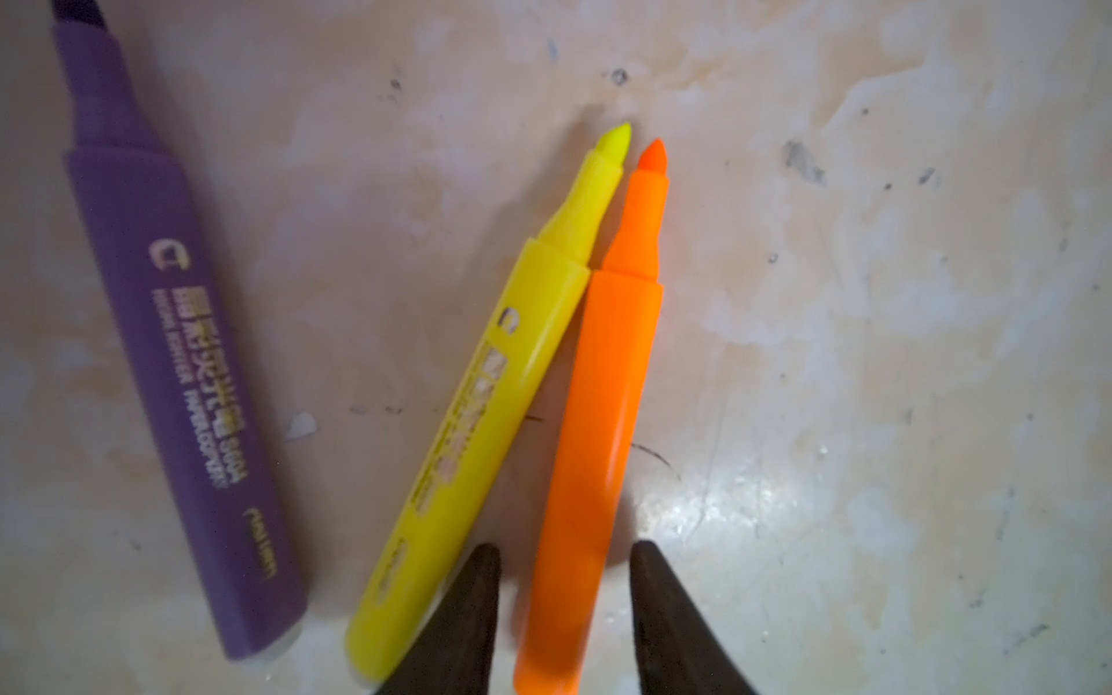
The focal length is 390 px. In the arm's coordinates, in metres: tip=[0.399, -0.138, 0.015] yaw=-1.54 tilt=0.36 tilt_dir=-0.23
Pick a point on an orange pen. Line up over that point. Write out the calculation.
Orange pen: pixel (608, 390)
Spot straight below the gripper: (562, 564)
Error right in the image ≈ 0.008 m
Error up in the image ≈ 0.043 m
Image right, in the arm's axes = (cos(yaw), sin(yaw)) = (cos(-1.54), sin(-1.54)) = (0.031, -1.000)
Image up, in the arm's axes = (-sin(yaw), cos(yaw)) = (1.000, 0.031)
Move = error right * image right + error up * image up = 0.008 * (0.031, -1.000) + 0.043 * (1.000, 0.031) = (0.043, -0.007) m
Target = tip + move = (0.399, -0.138) + (0.043, -0.007) = (0.442, -0.145) m
Length of the move = sqrt(0.043^2 + (-0.007)^2) = 0.044 m
Already lined up (within 0.02 m)? 0.044 >= 0.02, so no
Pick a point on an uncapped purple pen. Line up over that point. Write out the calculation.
Uncapped purple pen: pixel (180, 361)
Spot straight below the gripper: (562, 564)
Error right in the image ≈ -0.071 m
Error up in the image ≈ 0.050 m
Image right, in the arm's axes = (cos(yaw), sin(yaw)) = (cos(-1.54), sin(-1.54)) = (0.031, -1.000)
Image up, in the arm's axes = (-sin(yaw), cos(yaw)) = (1.000, 0.031)
Move = error right * image right + error up * image up = -0.071 * (0.031, -1.000) + 0.050 * (1.000, 0.031) = (0.048, 0.073) m
Target = tip + move = (0.399, -0.138) + (0.048, 0.073) = (0.447, -0.065) m
Length of the move = sqrt(0.048^2 + 0.073^2) = 0.087 m
Already lined up (within 0.02 m)? 0.087 >= 0.02, so no
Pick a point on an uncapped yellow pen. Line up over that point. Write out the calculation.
Uncapped yellow pen: pixel (482, 421)
Spot straight below the gripper: (562, 564)
Error right in the image ≈ -0.017 m
Error up in the image ≈ 0.038 m
Image right, in the arm's axes = (cos(yaw), sin(yaw)) = (cos(-1.54), sin(-1.54)) = (0.031, -1.000)
Image up, in the arm's axes = (-sin(yaw), cos(yaw)) = (1.000, 0.031)
Move = error right * image right + error up * image up = -0.017 * (0.031, -1.000) + 0.038 * (1.000, 0.031) = (0.037, 0.018) m
Target = tip + move = (0.399, -0.138) + (0.037, 0.018) = (0.436, -0.120) m
Length of the move = sqrt(0.037^2 + 0.018^2) = 0.041 m
Already lined up (within 0.02 m)? 0.041 >= 0.02, so no
